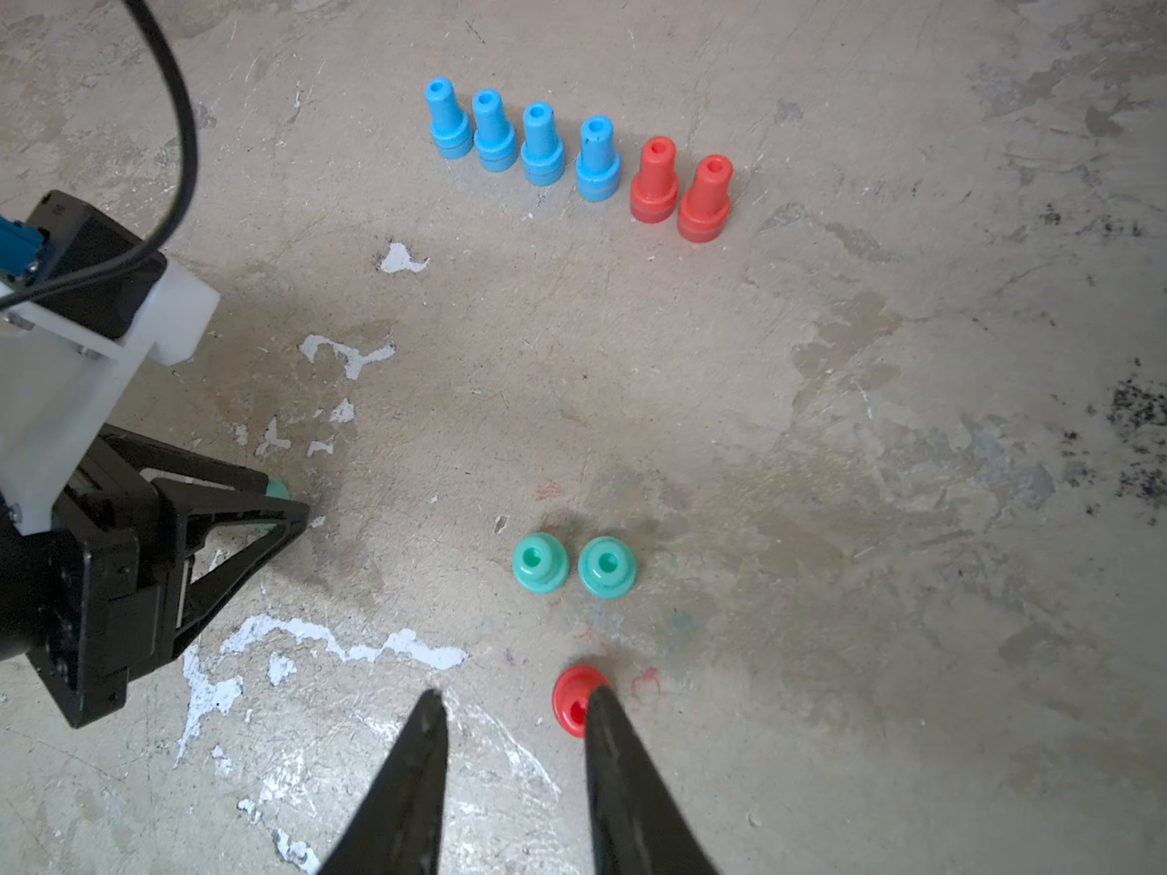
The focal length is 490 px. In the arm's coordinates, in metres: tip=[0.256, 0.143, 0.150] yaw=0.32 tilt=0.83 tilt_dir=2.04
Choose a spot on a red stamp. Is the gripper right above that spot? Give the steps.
Red stamp: pixel (572, 691)
Spot straight below the gripper: (561, 671)
Error right in the image: about 0.007 m
Error up in the image: about -0.005 m
Image right, in the arm's axes = (cos(yaw), sin(yaw)) = (cos(0.32), sin(0.32)) = (0.949, 0.315)
Image up, in the arm's axes = (-sin(yaw), cos(yaw)) = (-0.315, 0.949)
Move = error right * image right + error up * image up = 0.007 * (0.949, 0.315) + (-0.005) * (-0.315, 0.949) = (0.008, -0.003) m
Target = tip + move = (0.256, 0.143) + (0.008, -0.003) = (0.264, 0.140) m
Distance to move = sqrt(0.008^2 + (-0.003)^2) = 0.009 m
Lined up (within 0.02 m)? 0.009 < 0.02, so yes
